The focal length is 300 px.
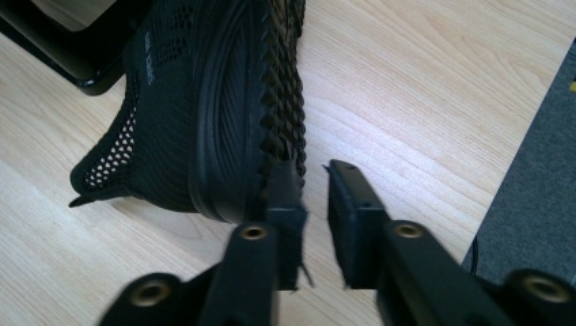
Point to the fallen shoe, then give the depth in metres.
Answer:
[204,102], 0.124 metres

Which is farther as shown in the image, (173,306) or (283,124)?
(283,124)

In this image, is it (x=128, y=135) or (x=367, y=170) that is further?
(x=367, y=170)

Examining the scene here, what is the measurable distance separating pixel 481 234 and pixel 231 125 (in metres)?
0.940

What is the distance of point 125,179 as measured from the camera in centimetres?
16.2

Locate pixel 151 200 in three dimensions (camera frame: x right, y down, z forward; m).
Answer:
(-0.072, 0.019, 0.157)

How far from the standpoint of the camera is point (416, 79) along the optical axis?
21.7cm

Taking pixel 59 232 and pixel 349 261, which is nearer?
pixel 349 261

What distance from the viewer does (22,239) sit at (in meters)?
0.183

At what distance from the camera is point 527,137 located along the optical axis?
0.904 m

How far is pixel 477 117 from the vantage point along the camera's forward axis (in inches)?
8.22

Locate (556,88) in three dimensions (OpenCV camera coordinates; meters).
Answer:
(0.873, -0.243, 0.949)

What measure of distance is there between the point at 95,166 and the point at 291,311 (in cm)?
13.6

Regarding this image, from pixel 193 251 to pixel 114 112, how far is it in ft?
0.376

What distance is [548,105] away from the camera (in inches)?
36.77

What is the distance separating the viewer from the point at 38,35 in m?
0.162

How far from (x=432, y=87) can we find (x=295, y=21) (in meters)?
0.110

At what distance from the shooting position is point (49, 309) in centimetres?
17.3
